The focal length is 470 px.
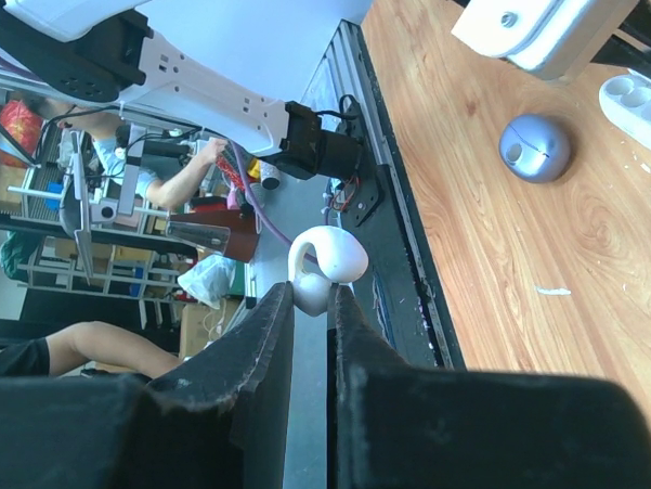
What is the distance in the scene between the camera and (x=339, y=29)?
83.0 centimetres

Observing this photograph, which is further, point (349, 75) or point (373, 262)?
point (349, 75)

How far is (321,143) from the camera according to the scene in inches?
24.78

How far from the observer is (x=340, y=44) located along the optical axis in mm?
812

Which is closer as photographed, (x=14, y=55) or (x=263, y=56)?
(x=14, y=55)

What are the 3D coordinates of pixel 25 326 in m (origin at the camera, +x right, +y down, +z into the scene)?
(-2.569, 0.704, 3.945)

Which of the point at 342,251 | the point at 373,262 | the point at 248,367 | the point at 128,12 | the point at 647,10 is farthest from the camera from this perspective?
the point at 373,262

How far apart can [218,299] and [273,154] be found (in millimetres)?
2930

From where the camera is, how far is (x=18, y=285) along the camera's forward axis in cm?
427.7

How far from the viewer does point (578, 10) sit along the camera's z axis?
151 millimetres

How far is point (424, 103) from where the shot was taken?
1.800ft

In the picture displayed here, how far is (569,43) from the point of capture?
160 mm

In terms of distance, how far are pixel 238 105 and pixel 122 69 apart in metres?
0.136

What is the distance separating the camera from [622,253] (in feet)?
1.012

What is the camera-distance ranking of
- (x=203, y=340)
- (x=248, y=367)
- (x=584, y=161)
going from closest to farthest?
(x=248, y=367), (x=584, y=161), (x=203, y=340)

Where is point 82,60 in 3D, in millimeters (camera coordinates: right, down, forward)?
(-203, -154, 384)

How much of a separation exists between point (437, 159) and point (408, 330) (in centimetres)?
18.9

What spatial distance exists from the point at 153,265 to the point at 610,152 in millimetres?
5080

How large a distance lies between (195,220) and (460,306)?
76.1 cm

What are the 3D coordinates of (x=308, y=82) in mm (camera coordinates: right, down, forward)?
(-35, -322, 923)

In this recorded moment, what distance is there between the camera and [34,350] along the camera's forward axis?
1.024 m

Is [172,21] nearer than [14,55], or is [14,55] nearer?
[14,55]

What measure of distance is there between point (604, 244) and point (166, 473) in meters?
0.350
